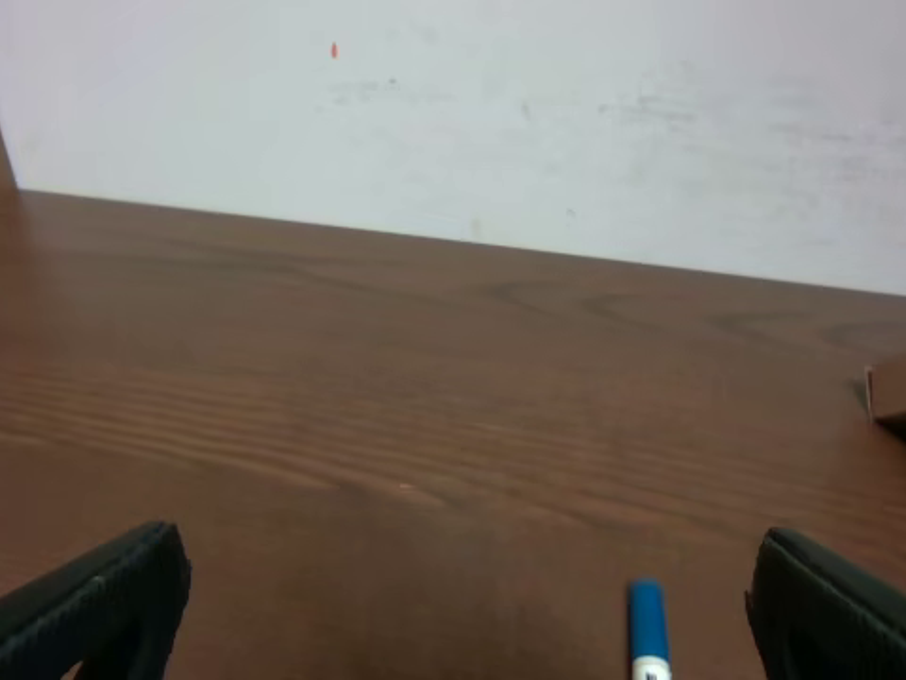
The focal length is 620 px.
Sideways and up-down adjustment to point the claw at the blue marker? 8.0 cm right and 15.3 cm down
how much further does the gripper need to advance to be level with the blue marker 11.8 cm
